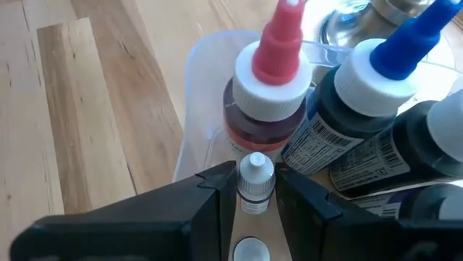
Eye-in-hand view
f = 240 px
Tapping the red nozzle at (280, 54) on its left side as the camera sees it: will that move the red nozzle at (280, 54) away from the blue nozzle at (405, 52)?
=> No
If this photo were flipped left-to-right, would the red nozzle at (280, 54) appear to the left or right of the blue nozzle at (405, 52)?
=> Right
